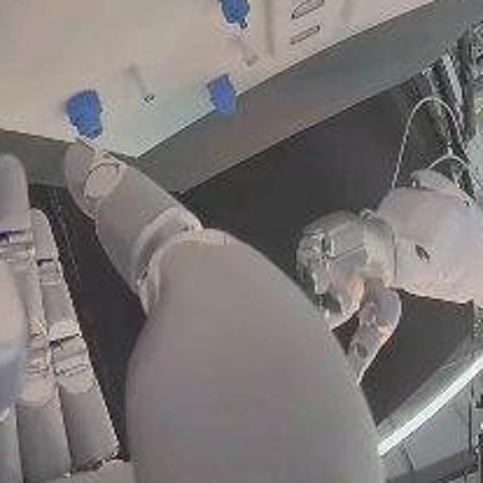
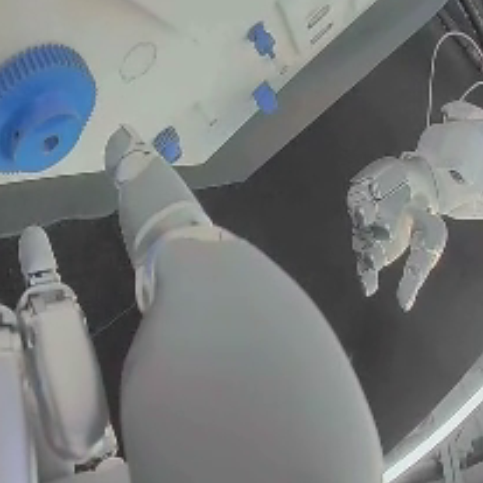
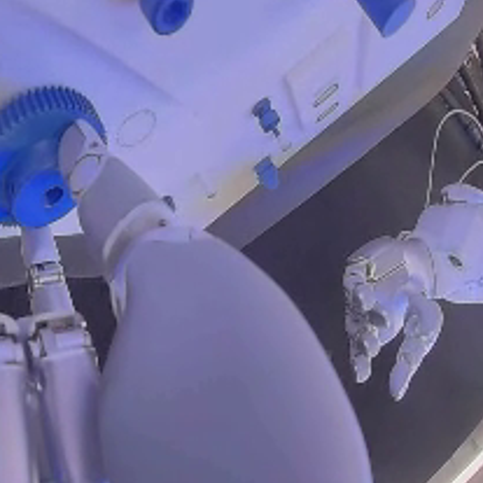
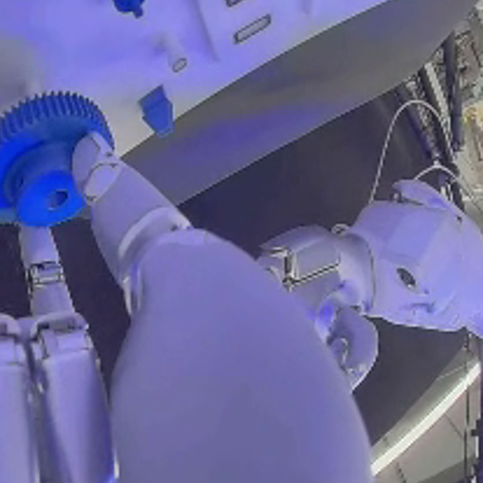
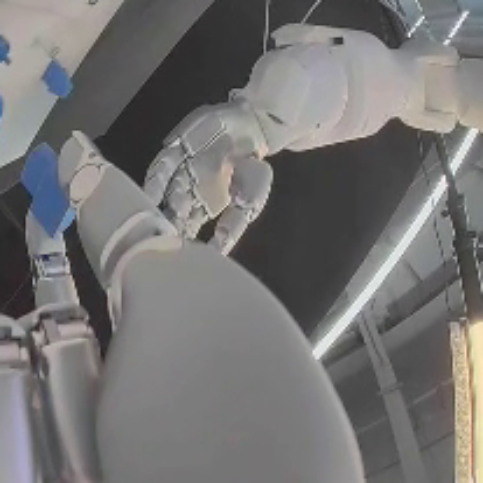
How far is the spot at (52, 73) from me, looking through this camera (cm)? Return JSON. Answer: {"result_cm": 22.2}
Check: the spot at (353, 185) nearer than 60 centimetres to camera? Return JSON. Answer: {"result": false}
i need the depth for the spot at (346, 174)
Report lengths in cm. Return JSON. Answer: {"result_cm": 128.3}
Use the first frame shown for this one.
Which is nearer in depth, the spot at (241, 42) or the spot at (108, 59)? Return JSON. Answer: {"result": "spot at (108, 59)"}
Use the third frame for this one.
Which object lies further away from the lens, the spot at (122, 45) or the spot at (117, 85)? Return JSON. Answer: {"result": "spot at (117, 85)"}
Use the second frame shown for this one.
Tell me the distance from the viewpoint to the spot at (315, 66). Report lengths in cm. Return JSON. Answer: {"result_cm": 39.8}
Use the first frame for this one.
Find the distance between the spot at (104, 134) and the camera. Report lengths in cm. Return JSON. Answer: {"result_cm": 24.3}
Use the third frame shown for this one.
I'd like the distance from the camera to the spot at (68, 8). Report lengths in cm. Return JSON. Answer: {"result_cm": 6.8}
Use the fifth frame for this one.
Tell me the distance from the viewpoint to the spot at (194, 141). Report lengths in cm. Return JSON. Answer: {"result_cm": 26.5}
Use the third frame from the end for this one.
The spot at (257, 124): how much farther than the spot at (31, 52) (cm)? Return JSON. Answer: {"result_cm": 16.7}
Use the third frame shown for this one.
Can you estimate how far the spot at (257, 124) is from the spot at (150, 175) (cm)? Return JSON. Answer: {"result_cm": 9.3}
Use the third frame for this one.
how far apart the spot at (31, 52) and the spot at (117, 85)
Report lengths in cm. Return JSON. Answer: {"result_cm": 4.3}
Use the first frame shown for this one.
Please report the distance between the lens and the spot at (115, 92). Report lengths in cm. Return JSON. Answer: {"result_cm": 19.2}
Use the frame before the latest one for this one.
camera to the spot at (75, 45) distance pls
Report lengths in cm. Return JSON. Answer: {"result_cm": 12.5}
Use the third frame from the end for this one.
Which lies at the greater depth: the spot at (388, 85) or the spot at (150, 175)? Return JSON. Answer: {"result": "spot at (388, 85)"}
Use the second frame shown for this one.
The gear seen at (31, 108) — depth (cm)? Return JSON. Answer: {"result_cm": 10.3}
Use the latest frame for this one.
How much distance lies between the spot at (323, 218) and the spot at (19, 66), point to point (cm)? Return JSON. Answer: {"result_cm": 120.4}
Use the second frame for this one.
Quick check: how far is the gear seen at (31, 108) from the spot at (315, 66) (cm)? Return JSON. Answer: {"result_cm": 37.2}
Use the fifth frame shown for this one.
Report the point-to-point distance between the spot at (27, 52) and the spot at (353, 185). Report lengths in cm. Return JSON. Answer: {"result_cm": 128.8}
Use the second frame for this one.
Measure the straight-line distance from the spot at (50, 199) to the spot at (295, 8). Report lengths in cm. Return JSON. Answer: {"result_cm": 21.8}
